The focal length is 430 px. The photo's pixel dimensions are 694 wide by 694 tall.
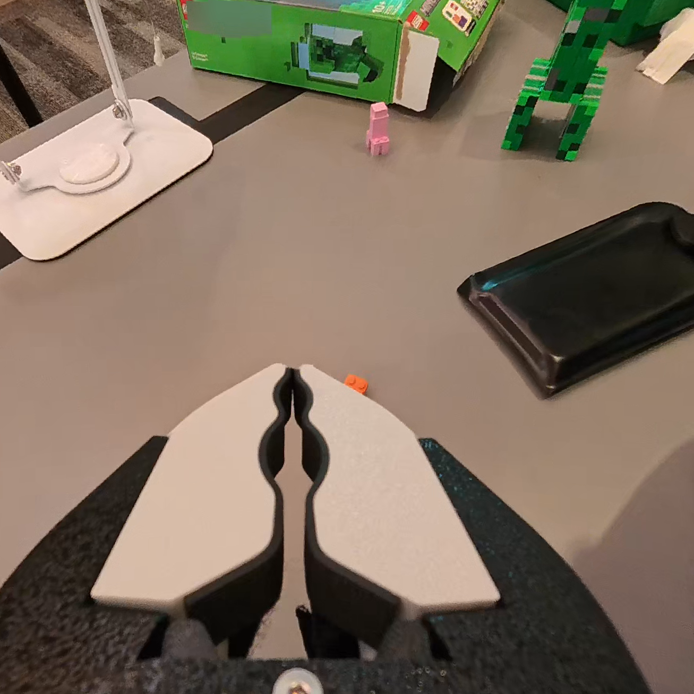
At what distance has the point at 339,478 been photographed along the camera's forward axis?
0.083 m

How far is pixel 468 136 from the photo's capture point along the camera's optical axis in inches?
19.24

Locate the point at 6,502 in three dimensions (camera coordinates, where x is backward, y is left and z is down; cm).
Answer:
(-25.3, 23.4, 10.7)

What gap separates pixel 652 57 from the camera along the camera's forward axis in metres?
0.543

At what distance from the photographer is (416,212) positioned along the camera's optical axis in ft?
1.392

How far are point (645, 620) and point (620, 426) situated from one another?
119 millimetres

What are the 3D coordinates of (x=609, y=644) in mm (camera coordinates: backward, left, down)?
(-59, -35, 42)

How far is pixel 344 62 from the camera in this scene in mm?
496

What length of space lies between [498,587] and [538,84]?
48.7 cm

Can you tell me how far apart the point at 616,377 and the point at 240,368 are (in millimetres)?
272

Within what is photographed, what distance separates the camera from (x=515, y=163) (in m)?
0.464

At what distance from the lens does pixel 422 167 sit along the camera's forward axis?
46.1cm

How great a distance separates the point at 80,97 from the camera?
5.925 ft

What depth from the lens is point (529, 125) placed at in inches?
19.63

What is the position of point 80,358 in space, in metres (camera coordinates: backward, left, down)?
(-0.321, 0.217, 0.011)
